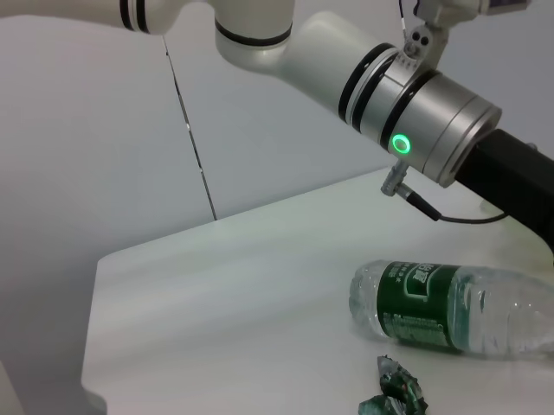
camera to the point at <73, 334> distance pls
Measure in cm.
87.4 cm
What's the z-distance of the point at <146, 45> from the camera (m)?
0.800 m
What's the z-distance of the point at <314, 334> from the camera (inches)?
17.9 in
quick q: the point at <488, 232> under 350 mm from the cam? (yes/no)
no
